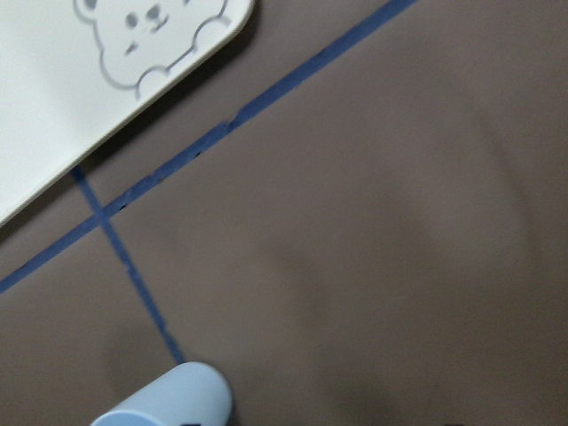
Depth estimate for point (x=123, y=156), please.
31.0 centimeters
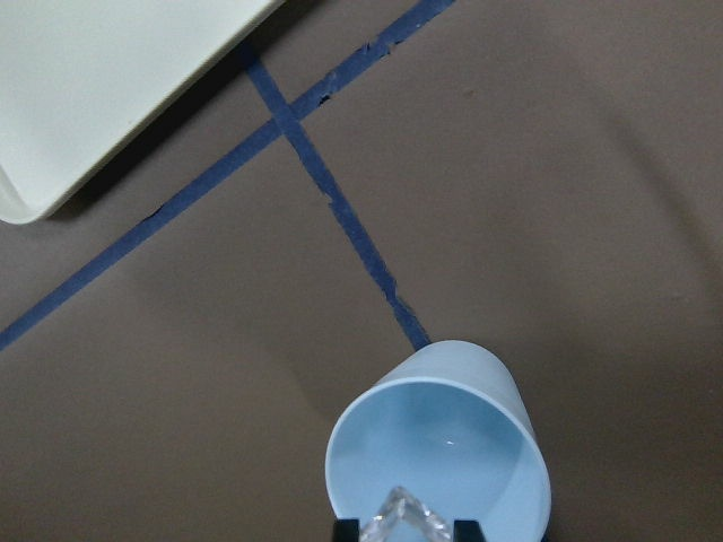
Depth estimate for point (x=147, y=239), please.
29.1 centimeters
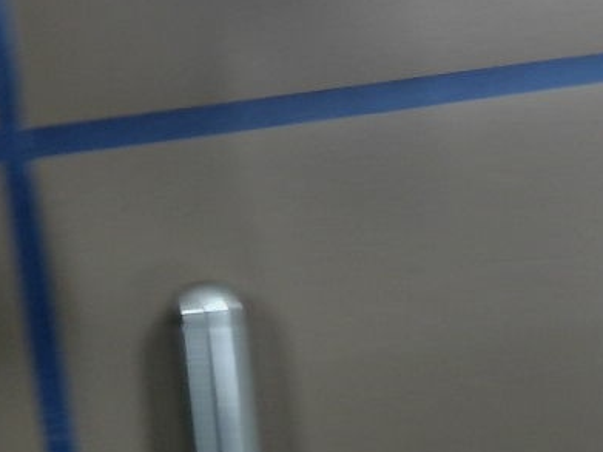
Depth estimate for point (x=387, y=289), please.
24.6 centimeters
